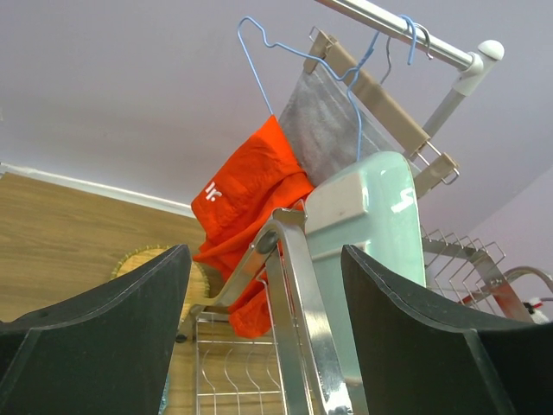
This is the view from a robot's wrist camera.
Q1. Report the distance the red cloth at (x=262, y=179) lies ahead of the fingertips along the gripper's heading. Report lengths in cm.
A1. Approximately 28.3 cm.

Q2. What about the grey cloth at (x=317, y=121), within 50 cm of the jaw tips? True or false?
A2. True

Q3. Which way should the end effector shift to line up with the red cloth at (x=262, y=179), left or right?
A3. Pretty sure it's left.

